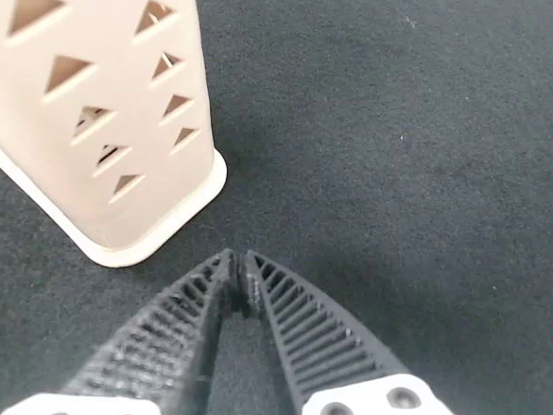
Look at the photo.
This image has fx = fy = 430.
whether point 131,26 is farther from the viewer than point 485,386
(yes/no)
No
What's the distance from my viewpoint to point 129,293? I need it in millimeters. Tell me briefly.
About 165 millimetres.
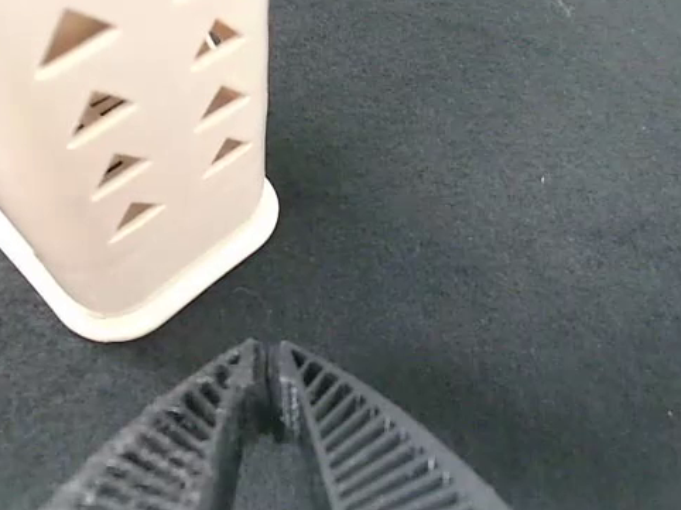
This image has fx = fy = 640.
whether point 240,408 is farther from the viewer than point 578,386
(yes/no)
No
What's the distance from my viewpoint to point 351,418? I need it in millimeters. Tell me briefly.
About 109 millimetres.
